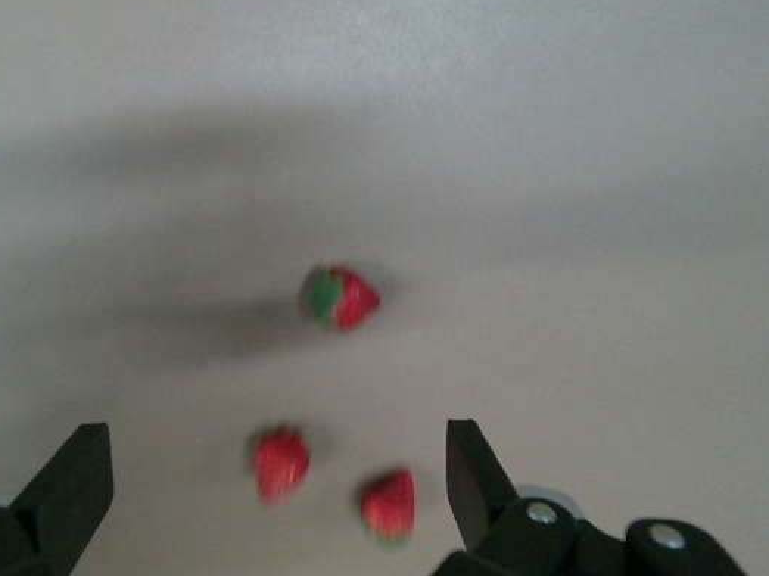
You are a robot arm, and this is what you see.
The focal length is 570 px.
To line the gripper up with the red strawberry at (282, 457) in its own frame, it must move 7.8 cm down.
The depth of the red strawberry at (282, 457) is 29.9 cm.
